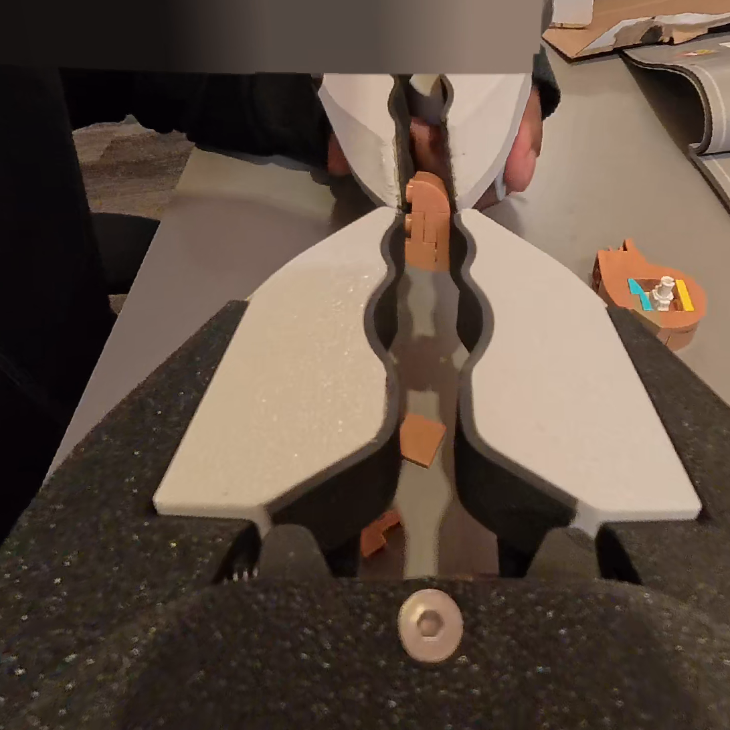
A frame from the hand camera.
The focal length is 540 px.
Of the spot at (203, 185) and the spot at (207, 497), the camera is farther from the spot at (203, 185).
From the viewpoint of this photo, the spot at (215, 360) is 3.4 inches away.
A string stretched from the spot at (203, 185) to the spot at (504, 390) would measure 11.9 inches.
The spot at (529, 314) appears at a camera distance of 3.6 inches.
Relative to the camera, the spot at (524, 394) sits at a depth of 3.1 inches.
